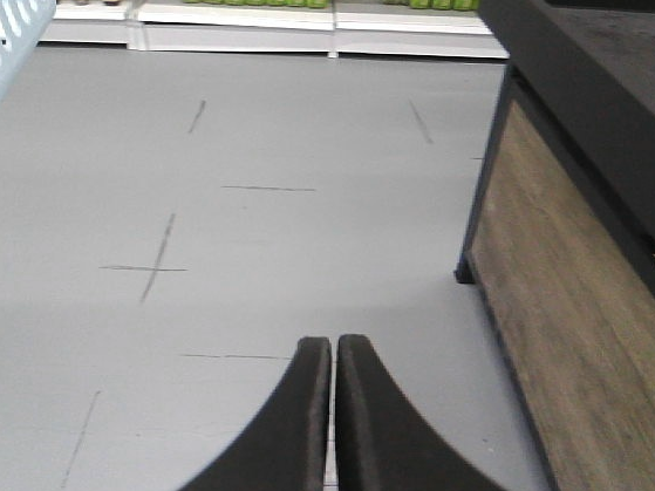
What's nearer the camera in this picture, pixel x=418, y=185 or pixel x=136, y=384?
Pixel x=136, y=384.

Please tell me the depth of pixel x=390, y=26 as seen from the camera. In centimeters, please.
276 cm.

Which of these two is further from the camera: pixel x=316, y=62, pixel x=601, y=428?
Pixel x=316, y=62.

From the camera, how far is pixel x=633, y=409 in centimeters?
75 cm.

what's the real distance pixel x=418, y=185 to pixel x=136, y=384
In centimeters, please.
110 cm.

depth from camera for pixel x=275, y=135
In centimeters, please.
216 cm.

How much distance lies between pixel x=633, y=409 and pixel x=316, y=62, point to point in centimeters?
232 cm.

